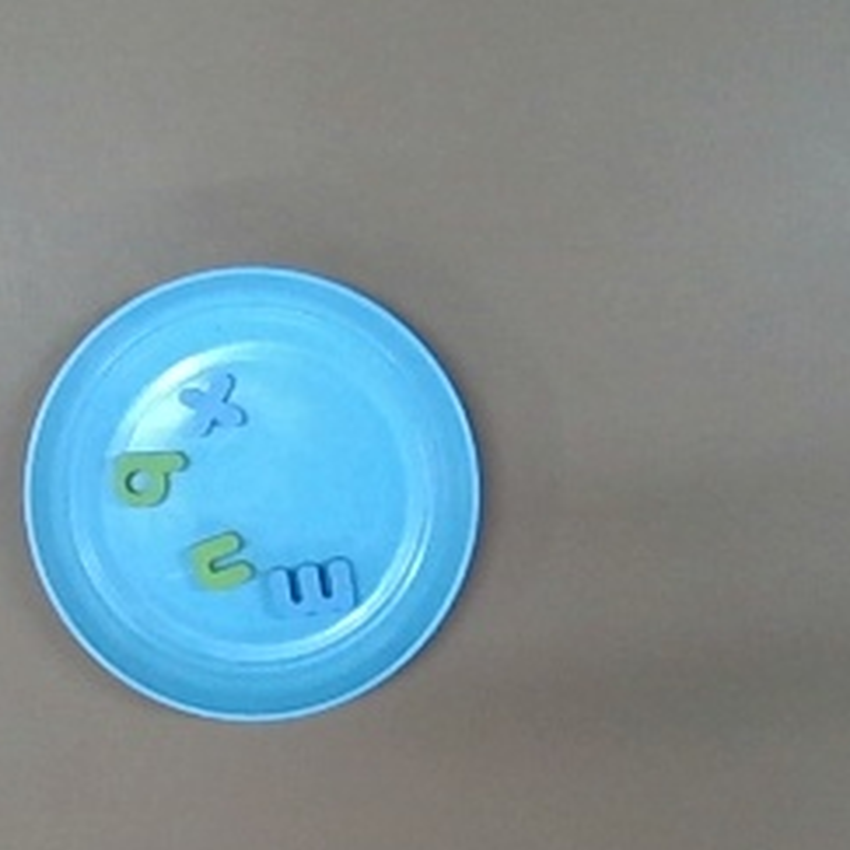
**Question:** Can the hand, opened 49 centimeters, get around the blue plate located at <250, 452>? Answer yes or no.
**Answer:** yes

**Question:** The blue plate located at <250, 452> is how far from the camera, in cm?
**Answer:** approximately 61.2 centimeters

